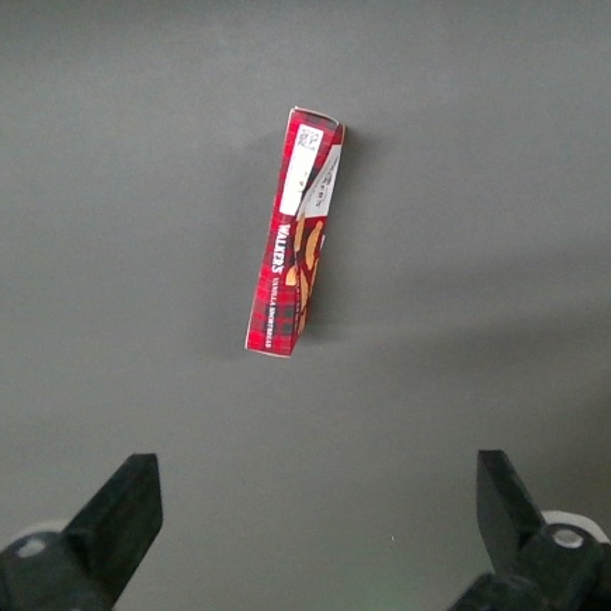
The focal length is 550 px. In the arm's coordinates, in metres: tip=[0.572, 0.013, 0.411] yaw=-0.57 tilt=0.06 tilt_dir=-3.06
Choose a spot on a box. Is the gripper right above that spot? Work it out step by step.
Box: pixel (315, 136)
Spot straight below the gripper: (359, 252)
Gap right in the picture ~ -0.031 m
Gap up in the picture ~ 0.110 m
Picture right, in the arm's axes = (cos(yaw), sin(yaw)) = (cos(-0.57), sin(-0.57)) = (0.842, -0.540)
Picture up, in the arm's axes = (-sin(yaw), cos(yaw)) = (0.540, 0.842)
Move = gap right * picture right + gap up * picture up = -0.031 * (0.842, -0.540) + 0.110 * (0.540, 0.842) = (0.033, 0.109) m
Goal = tip + move = (0.572, 0.013) + (0.033, 0.109) = (0.605, 0.122) m
Distance to move = sqrt(0.033**2 + 0.109**2) = 0.114 m
Lined up (within 0.02 m)? 0.114 >= 0.02, so no
